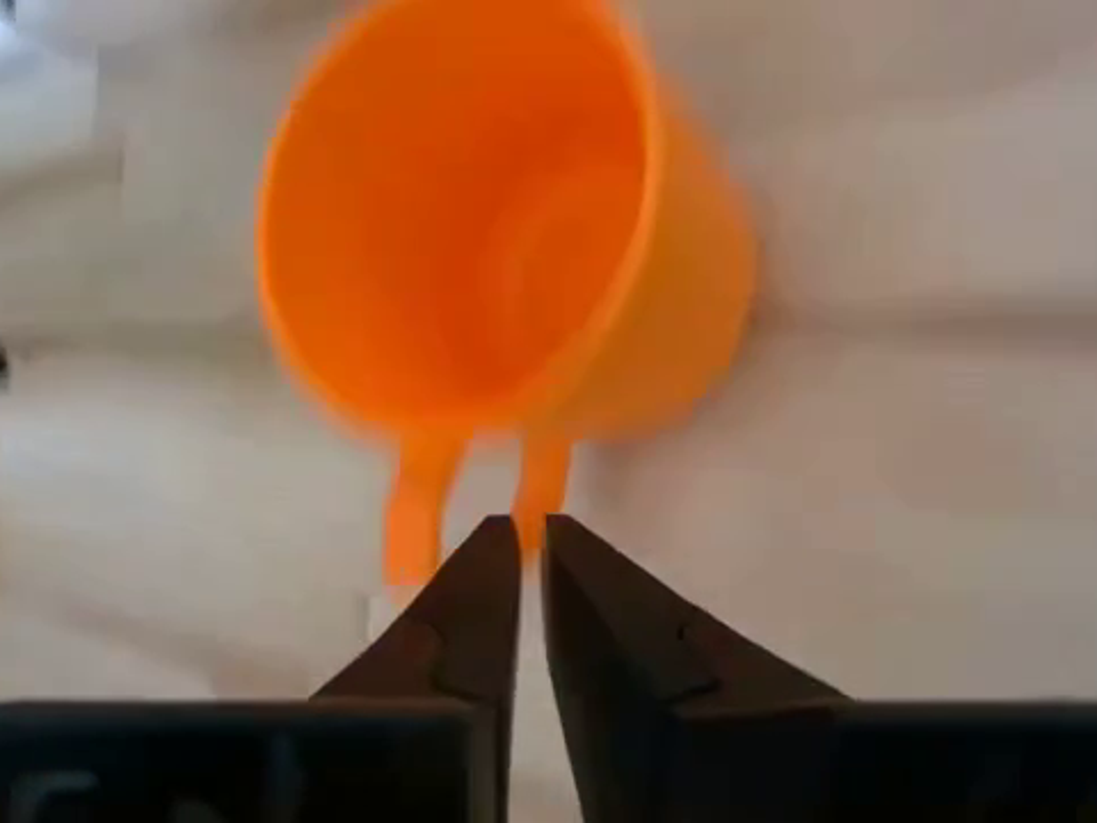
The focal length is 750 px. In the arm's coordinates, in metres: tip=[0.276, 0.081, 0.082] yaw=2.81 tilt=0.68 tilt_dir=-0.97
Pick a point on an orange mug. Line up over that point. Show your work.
Orange mug: at (510, 248)
Spot straight below the gripper: (720, 497)
Gap right in the image: about -0.049 m
Gap up in the image: about 0.067 m
Image right, in the arm's axes = (cos(yaw), sin(yaw)) = (cos(2.81), sin(2.81)) = (-0.946, 0.326)
Image up, in the arm's axes = (-sin(yaw), cos(yaw)) = (-0.326, -0.946)
Move = gap right * image right + gap up * image up = -0.049 * (-0.946, 0.326) + 0.067 * (-0.326, -0.946) = (0.025, -0.079) m
New position = tip + move = (0.276, 0.081) + (0.025, -0.079) = (0.301, 0.002) m
Length of the move = sqrt(0.025^2 + (-0.079)^2) = 0.083 m
Lined up already (within 0.02 m)? 0.083 >= 0.02, so no
